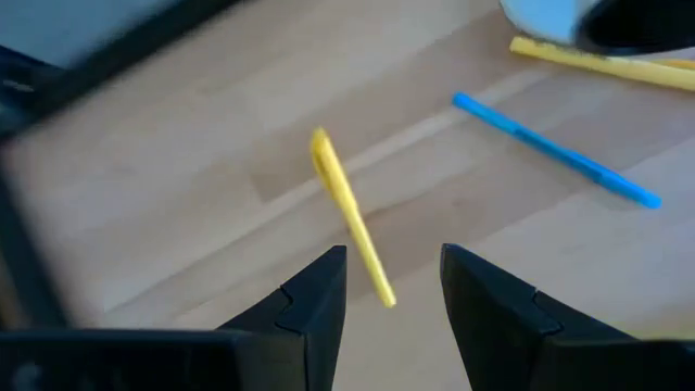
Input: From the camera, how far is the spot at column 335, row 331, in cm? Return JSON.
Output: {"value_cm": 8.5}
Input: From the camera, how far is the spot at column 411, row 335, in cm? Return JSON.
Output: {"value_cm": 25.2}
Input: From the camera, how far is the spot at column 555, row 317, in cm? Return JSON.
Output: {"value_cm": 6.1}
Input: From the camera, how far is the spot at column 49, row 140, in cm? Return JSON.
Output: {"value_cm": 28.4}
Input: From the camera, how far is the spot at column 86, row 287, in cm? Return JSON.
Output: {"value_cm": 28.0}
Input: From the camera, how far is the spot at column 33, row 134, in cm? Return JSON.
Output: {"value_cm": 28.6}
